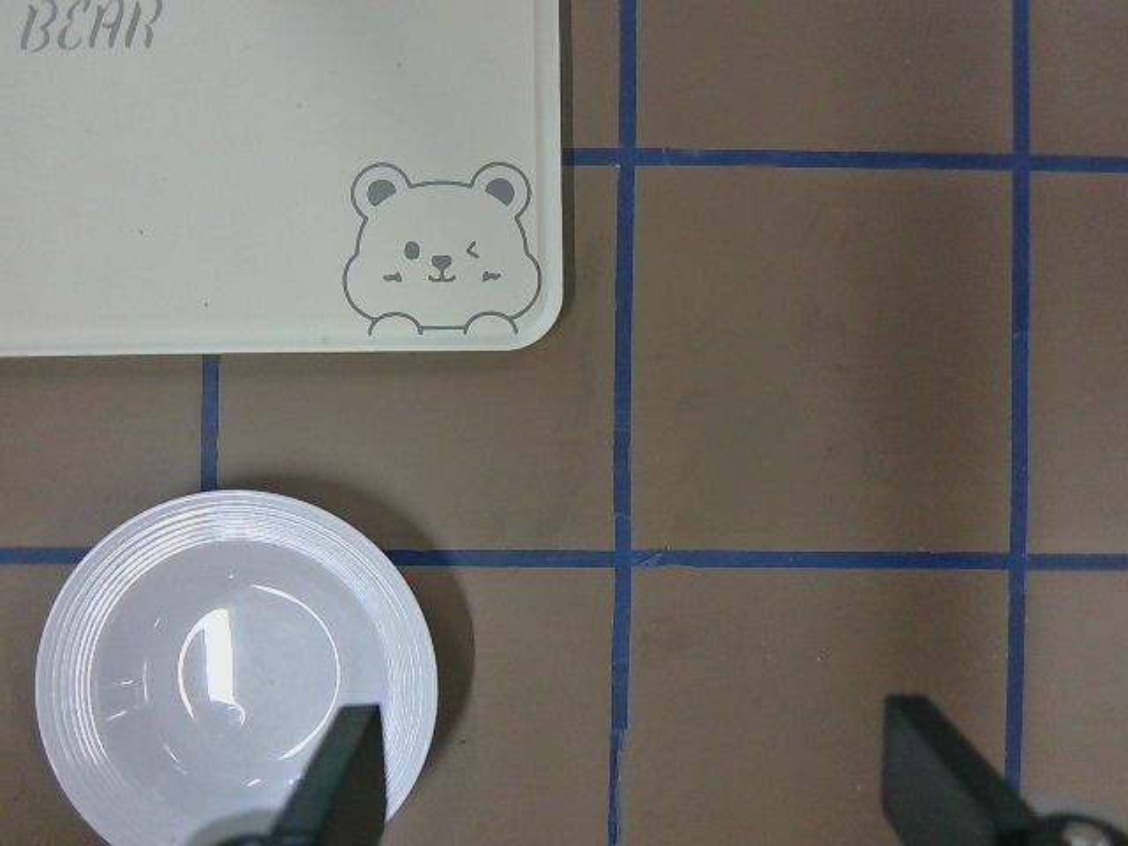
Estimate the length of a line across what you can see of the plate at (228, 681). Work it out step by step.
Real span ≈ 22.2 cm
Opposite edges: (36, 692), (428, 635)
Span in pixels = √((428 - 36)² + (692 - 635)²) = 396 px
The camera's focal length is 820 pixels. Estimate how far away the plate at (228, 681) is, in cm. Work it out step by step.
Distance = focal length · real span / span in pixels = 820 · 22.2 / 396 = 46.0 cm
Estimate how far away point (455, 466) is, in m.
0.490
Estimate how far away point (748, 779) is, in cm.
49.5
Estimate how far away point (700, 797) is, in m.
0.494
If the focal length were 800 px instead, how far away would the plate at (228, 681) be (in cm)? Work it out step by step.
Distance = focal length · real span / span in pixels = 800 · 22.2 / 396 = 44.8 cm
